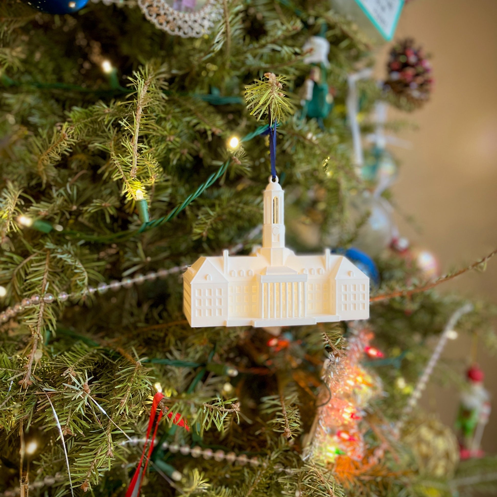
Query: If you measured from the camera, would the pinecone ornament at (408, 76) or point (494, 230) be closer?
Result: the pinecone ornament at (408, 76)
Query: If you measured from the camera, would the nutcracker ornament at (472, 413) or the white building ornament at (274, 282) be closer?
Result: the white building ornament
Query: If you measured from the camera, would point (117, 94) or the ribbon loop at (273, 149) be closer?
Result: the ribbon loop at (273, 149)
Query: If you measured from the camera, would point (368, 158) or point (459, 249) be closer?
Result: point (368, 158)
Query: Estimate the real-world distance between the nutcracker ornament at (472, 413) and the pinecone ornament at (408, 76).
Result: 28.8 cm
